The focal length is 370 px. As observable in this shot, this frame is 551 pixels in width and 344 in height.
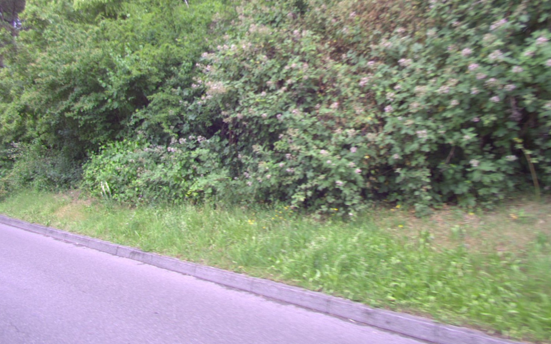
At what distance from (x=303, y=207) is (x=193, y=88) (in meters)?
3.75

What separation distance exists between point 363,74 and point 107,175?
656 centimetres

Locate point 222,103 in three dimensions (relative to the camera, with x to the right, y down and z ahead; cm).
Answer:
(-105, -131, 724)

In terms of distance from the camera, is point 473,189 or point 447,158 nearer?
point 473,189

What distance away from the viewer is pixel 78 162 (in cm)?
1266

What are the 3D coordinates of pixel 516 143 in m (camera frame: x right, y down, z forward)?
(3.07, -0.36, 4.99)

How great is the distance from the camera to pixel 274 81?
260 inches

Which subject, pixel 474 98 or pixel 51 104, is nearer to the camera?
pixel 474 98

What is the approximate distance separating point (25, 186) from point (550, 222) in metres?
15.3

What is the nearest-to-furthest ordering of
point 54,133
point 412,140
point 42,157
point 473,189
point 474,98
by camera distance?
point 474,98, point 473,189, point 412,140, point 54,133, point 42,157

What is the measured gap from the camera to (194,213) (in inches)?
279

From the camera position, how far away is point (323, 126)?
601 centimetres

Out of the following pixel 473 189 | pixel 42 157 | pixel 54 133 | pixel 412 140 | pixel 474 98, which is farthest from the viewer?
pixel 42 157

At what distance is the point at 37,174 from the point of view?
12.8 meters

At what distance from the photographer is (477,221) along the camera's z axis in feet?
16.3

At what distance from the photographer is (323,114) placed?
5966 mm

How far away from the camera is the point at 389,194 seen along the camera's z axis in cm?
606

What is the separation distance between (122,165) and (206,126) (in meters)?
2.33

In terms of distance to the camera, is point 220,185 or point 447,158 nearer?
point 447,158

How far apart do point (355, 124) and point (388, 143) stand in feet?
1.77

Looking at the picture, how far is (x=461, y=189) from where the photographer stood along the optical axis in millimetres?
5321

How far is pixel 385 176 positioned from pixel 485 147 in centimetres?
132

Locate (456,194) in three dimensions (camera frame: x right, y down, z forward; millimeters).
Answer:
(2511, 308, 5401)
